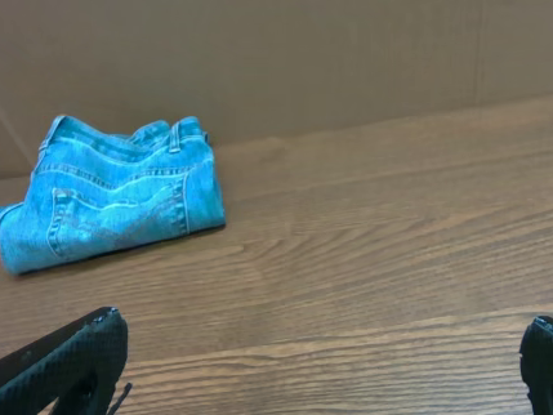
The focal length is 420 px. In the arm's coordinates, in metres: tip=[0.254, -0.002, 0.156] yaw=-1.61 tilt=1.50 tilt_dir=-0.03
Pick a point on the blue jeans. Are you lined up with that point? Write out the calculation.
Blue jeans: at (124, 190)
Spot straight below the gripper: below the picture
Error right in the picture ≈ -0.235 m
Error up in the picture ≈ 0.314 m
Picture right, in the arm's axes = (cos(yaw), sin(yaw)) = (cos(-1.61), sin(-1.61)) = (-0.039, -0.999)
Picture up, in the arm's axes = (-sin(yaw), cos(yaw)) = (0.999, -0.039)
Move = error right × picture right + error up × picture up = -0.235 × (-0.039, -0.999) + 0.314 × (0.999, -0.039) = (0.323, 0.223) m
Goal = tip + move = (0.254, -0.002) + (0.323, 0.223) = (0.577, 0.221) m
Distance to move = √(0.323² + 0.223²) = 0.393 m
Lined up (within 0.02 m)? 0.393 ≥ 0.02, so no
